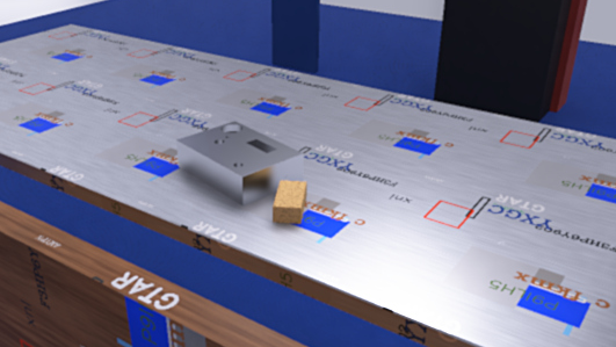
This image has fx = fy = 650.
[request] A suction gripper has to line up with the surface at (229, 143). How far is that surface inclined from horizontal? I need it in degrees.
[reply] Approx. 1°.
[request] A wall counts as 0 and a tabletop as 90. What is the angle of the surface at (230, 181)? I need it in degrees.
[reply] Approx. 0°.
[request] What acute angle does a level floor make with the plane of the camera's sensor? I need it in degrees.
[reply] Approx. 63°.
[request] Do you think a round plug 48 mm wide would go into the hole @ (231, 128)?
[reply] No.
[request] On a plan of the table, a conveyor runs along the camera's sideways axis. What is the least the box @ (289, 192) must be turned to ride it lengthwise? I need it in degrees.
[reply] Approx. 85°.
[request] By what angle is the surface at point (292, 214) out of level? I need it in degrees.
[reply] Approx. 89°.
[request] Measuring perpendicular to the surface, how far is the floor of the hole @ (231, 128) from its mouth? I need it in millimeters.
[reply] Approx. 12 mm.
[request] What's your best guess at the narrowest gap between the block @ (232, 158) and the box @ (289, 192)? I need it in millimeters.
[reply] Approx. 10 mm.
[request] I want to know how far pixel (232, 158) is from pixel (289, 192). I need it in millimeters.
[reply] Approx. 105 mm.
